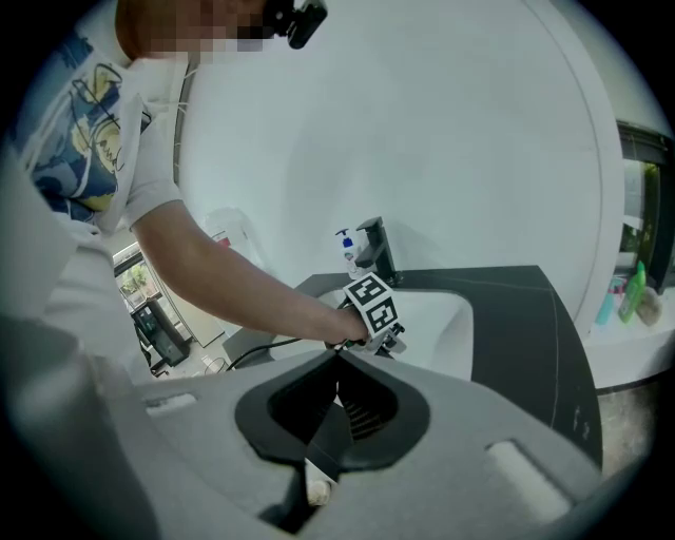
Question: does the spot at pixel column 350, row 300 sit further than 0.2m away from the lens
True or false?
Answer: True.

